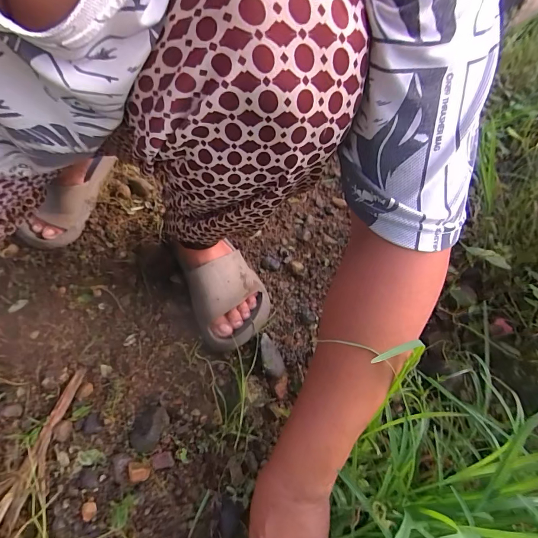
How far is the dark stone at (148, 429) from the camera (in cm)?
42.7
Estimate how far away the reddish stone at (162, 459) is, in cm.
41.5
